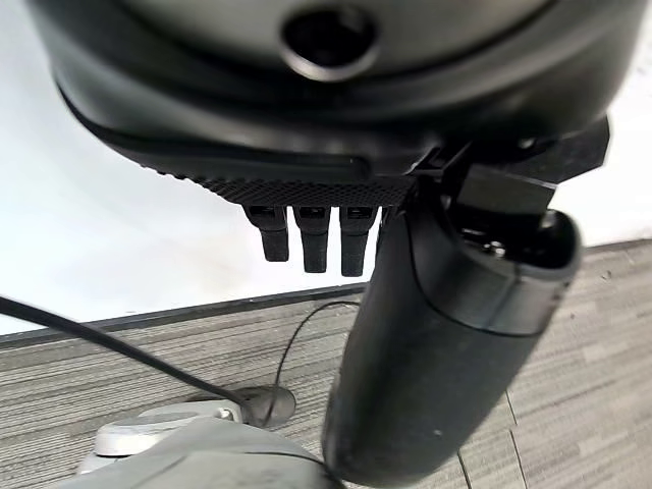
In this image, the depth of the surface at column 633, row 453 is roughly 0.763 meters.
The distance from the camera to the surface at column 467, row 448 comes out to 0.642 meters.
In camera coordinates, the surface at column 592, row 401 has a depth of 0.759 meters.
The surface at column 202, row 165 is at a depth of 0.059 meters.
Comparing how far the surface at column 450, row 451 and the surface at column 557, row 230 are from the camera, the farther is the surface at column 450, row 451.
